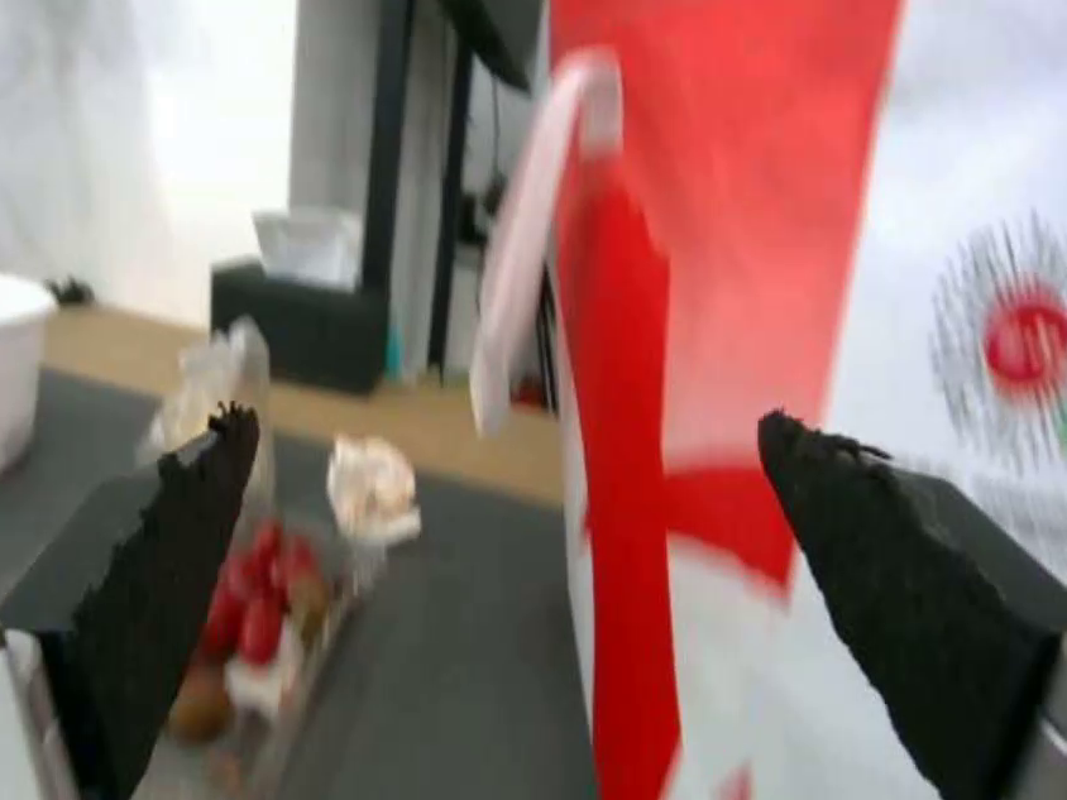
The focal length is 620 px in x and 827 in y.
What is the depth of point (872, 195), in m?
0.160
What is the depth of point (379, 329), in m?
0.780
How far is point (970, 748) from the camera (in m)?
0.076
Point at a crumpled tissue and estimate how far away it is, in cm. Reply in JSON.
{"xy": [376, 480], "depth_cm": 48.6}
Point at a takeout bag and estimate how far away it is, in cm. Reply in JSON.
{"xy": [738, 354], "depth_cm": 18.3}
